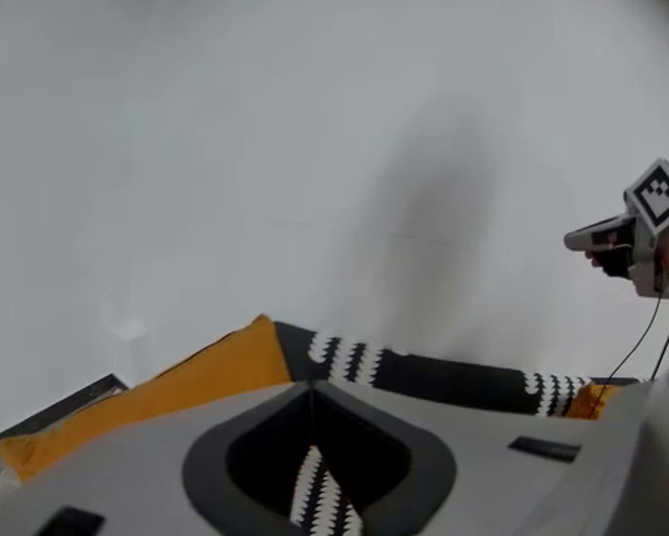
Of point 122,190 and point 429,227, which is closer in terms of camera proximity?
point 429,227

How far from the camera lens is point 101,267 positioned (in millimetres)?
627

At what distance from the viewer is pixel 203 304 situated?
632 millimetres

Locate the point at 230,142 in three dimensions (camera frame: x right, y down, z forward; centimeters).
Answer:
(-28.7, -36.5, 54.5)

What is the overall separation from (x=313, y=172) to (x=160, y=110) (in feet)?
2.10

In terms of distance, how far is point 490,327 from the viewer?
516 mm

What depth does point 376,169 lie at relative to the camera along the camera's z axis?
509 mm

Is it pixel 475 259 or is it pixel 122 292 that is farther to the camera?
pixel 122 292

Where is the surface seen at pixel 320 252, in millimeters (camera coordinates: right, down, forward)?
(-34, -39, 558)

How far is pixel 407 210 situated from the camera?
515 mm

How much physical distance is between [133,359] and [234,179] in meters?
0.88

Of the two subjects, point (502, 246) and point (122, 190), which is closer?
point (502, 246)

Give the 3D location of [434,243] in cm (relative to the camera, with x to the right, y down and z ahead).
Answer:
(23.6, -5.8, 51.6)

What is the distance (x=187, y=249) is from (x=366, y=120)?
25.08 inches

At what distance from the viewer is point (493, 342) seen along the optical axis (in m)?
0.52

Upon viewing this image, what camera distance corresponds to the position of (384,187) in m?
0.51

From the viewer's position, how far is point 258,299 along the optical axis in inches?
23.72

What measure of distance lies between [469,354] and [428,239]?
321 millimetres

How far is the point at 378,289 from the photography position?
1.805 ft

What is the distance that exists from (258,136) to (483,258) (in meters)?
0.65

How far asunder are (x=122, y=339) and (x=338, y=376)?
889 millimetres
